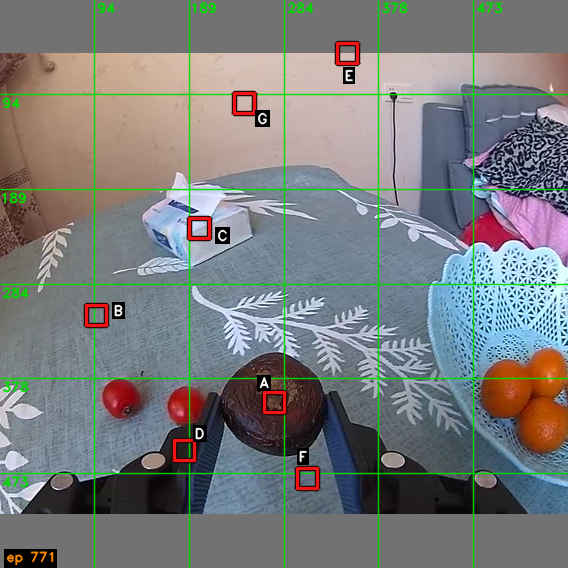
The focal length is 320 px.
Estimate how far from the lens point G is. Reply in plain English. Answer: The photo places point G at a depth of 102.3 cm.
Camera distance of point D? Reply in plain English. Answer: Looking through the camera, point D is about 7.8 cm away.
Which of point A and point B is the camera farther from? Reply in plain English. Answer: Between point A and point B, the object deeper in the scene is point B.
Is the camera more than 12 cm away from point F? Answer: Yes
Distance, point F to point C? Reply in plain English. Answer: The distance separating point F and point C is roughly 27.0 cm.
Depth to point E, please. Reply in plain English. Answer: In this image, the depth of point E is roughly 104.3 cm.
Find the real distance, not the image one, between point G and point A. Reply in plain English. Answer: Going straight from point G to point A covers 116.8 cm.
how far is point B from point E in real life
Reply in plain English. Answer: Going straight from point E to point B covers 133.4 cm.
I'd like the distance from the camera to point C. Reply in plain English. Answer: The camera sees point C at a depth of 33.5 cm.
